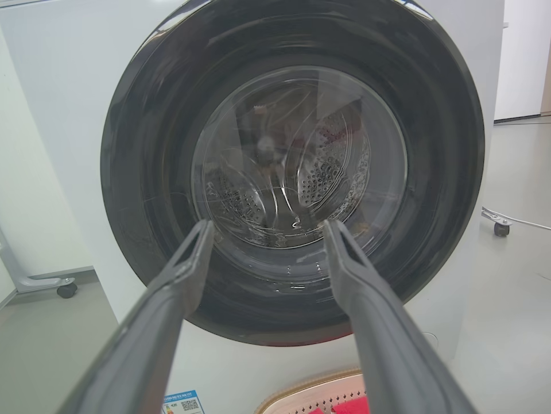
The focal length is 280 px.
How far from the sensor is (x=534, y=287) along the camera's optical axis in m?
0.831

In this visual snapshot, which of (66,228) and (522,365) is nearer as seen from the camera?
(522,365)

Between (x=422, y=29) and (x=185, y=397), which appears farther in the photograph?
(x=185, y=397)

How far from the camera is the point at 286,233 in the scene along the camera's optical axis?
1.427 ft

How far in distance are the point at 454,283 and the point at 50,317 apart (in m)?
1.199

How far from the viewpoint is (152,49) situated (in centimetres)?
27.2

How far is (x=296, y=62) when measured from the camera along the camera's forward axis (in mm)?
309

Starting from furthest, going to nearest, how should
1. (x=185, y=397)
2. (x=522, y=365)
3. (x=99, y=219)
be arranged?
(x=522, y=365)
(x=185, y=397)
(x=99, y=219)

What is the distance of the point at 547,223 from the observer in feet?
3.774

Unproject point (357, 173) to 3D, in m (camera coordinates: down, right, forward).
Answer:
(-0.048, 0.120, 0.419)

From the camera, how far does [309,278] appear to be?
428 millimetres

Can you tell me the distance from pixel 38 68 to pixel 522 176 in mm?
2213

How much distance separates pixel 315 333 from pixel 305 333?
0.016 metres

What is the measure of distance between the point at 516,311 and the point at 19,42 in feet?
3.754

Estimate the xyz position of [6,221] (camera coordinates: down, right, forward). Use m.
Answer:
(0.051, -1.013, 0.987)

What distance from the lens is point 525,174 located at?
1.705m

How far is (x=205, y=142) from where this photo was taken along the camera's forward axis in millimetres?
340

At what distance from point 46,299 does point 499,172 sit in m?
2.477

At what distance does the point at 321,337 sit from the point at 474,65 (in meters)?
0.421

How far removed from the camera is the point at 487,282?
0.874 meters

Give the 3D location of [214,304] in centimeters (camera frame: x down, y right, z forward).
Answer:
(14.0, -8.6, 39.3)

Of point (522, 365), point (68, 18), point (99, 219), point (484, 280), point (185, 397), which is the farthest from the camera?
point (484, 280)

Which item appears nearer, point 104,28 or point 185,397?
point 104,28
